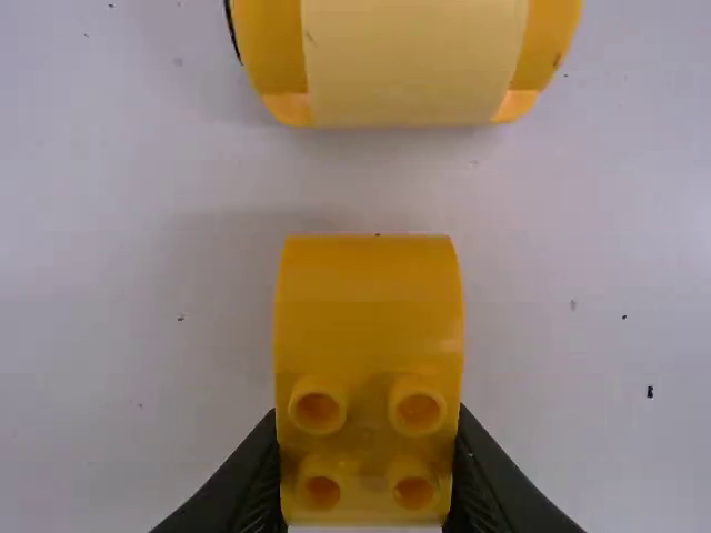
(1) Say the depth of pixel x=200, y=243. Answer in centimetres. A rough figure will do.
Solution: ~11 cm
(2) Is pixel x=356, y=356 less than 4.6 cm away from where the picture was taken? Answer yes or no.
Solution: no
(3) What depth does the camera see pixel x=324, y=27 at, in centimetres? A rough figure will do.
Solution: ~6 cm
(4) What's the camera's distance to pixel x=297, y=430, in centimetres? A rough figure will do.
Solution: ~8 cm
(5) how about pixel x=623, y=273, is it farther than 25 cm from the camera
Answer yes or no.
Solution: no
